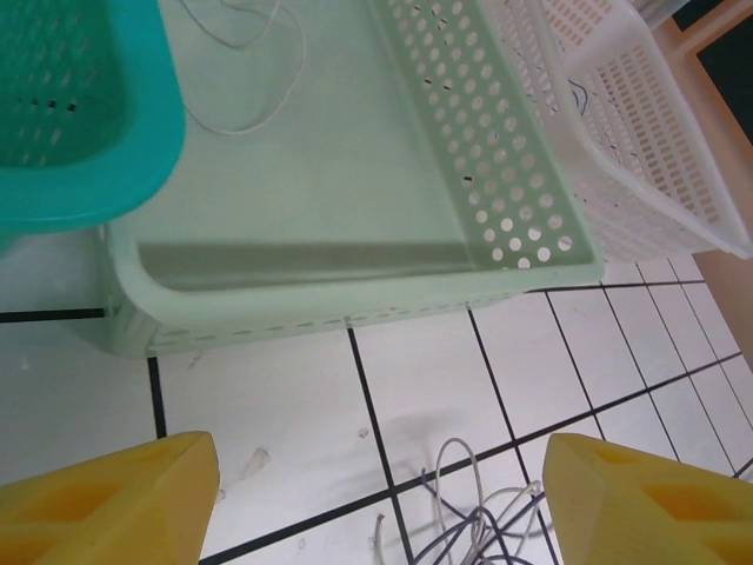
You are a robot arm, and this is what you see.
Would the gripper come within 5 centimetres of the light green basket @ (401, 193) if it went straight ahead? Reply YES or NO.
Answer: YES
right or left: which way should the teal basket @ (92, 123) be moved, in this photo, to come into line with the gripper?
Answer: right
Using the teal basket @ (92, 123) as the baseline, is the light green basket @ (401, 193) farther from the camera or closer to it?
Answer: farther
